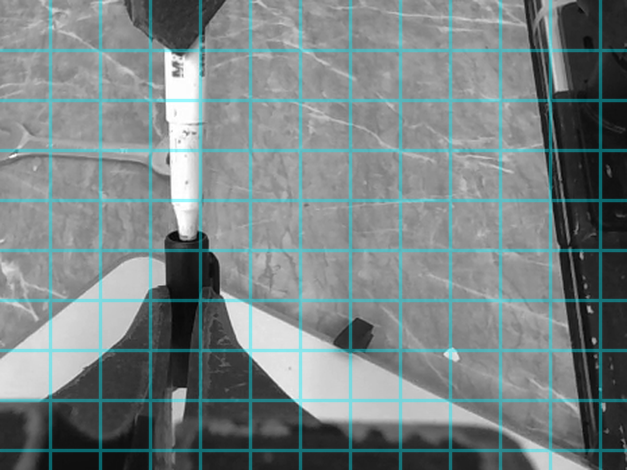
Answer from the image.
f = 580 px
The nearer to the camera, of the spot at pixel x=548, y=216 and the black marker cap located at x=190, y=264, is the black marker cap located at x=190, y=264.
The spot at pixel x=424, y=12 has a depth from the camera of 534 millimetres.
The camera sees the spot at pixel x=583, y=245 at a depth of 428 millimetres.
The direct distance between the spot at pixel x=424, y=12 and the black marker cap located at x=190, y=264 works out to 462 millimetres.
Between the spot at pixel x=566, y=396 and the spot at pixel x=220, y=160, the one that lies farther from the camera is the spot at pixel x=220, y=160.
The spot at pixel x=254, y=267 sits 448 millimetres from the camera.
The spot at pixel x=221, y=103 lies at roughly 519 millimetres from the camera.
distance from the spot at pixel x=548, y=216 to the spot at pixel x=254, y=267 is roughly 213 millimetres
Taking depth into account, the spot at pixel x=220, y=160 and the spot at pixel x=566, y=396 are 305 millimetres apart.
